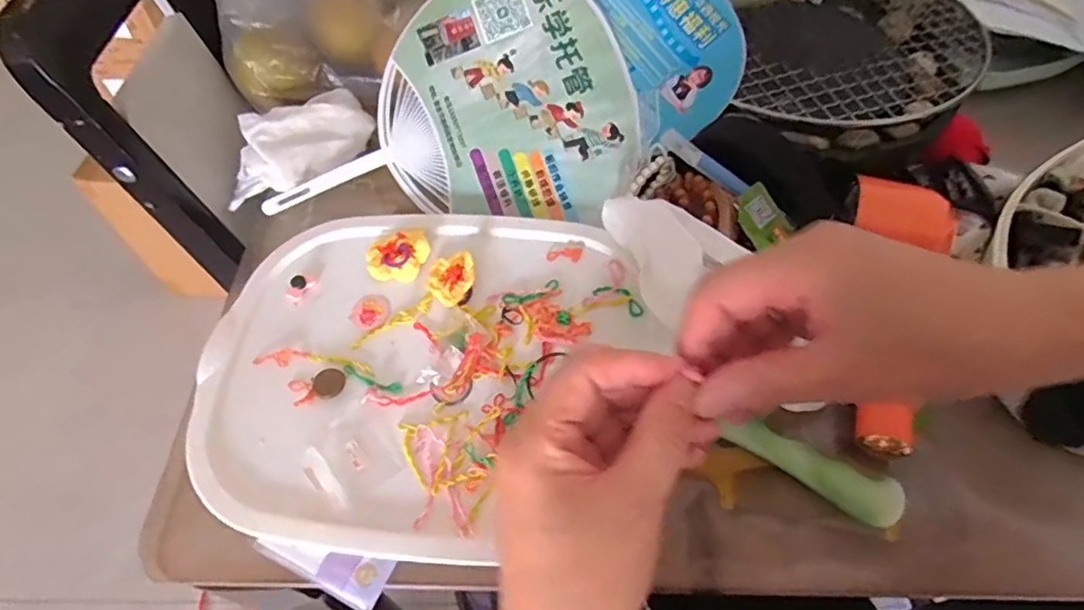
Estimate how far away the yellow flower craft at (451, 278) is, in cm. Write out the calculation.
Edge pixels: (453, 254), (453, 307)
Real size ≈ 3.7 cm
Size in pixels = 307 - 254 = 53 px
Focal length ≈ 610 px
Depth = focal length · real size / size in pixels = 610 · 3.7 / 53 = 42.6 cm
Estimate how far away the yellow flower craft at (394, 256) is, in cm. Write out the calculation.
Edge pixels: (365, 254), (429, 254)
Real size ≈ 4.7 cm
Size in pixels = 429 - 365 = 64 px
Depth = focal length · real size / size in pixels = 610 · 4.7 / 64 = 44.8 cm
